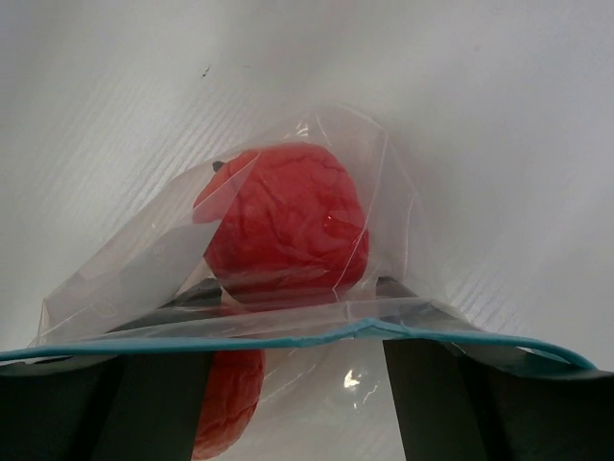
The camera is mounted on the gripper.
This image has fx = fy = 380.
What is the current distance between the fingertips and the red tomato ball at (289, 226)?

0.037 m

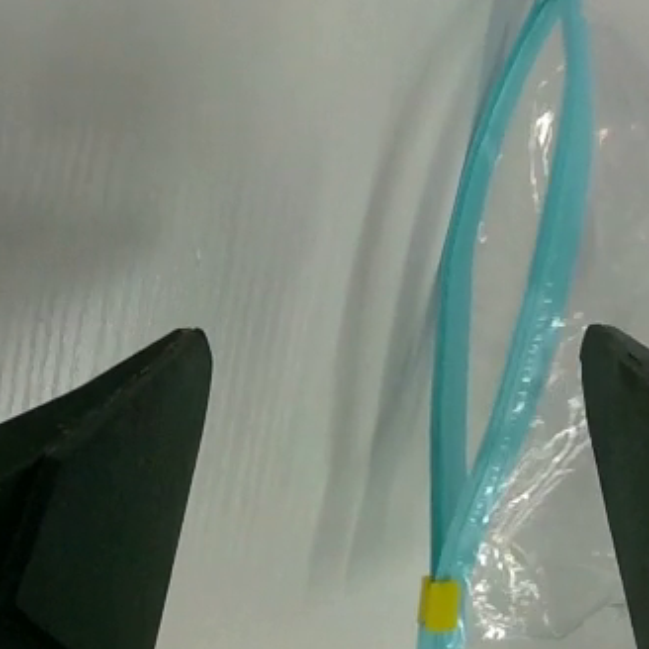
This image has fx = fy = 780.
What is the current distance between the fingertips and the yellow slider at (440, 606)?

0.114 m

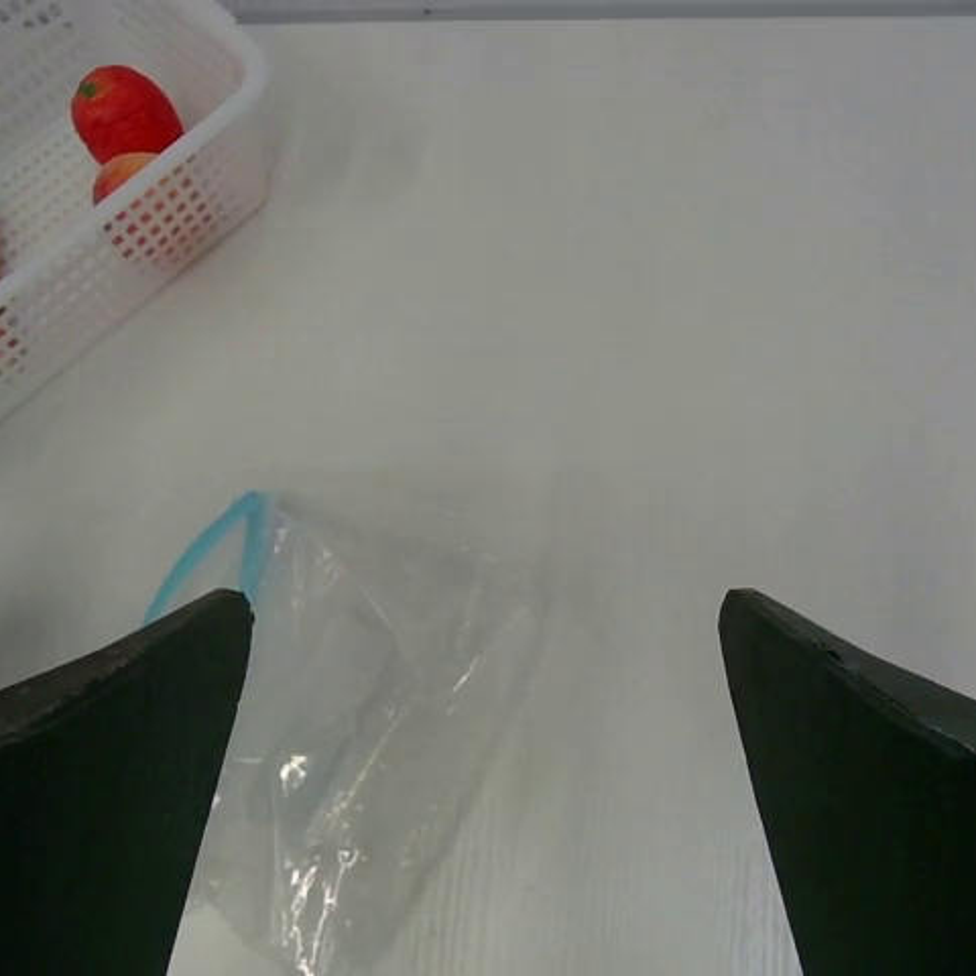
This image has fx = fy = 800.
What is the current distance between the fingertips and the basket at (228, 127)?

0.404 m

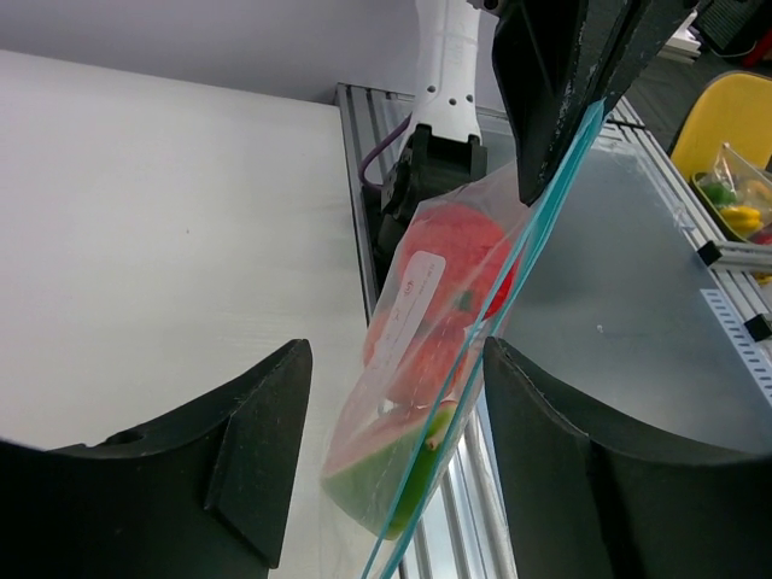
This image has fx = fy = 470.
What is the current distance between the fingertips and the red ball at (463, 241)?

0.071 m

